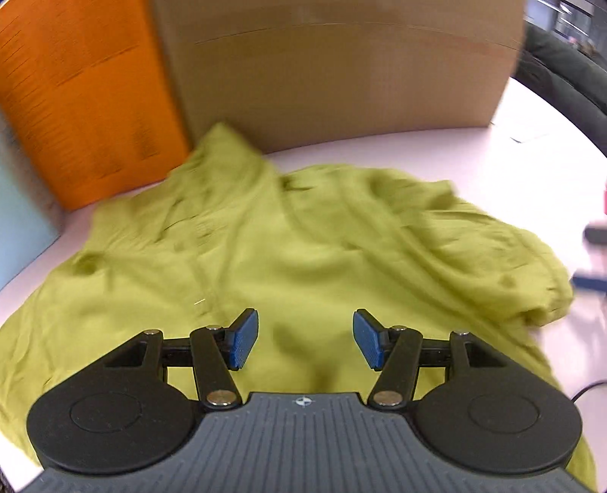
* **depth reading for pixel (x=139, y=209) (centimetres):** 25
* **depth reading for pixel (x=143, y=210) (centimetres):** 25
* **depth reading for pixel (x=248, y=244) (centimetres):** 22
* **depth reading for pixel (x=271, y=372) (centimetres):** 17
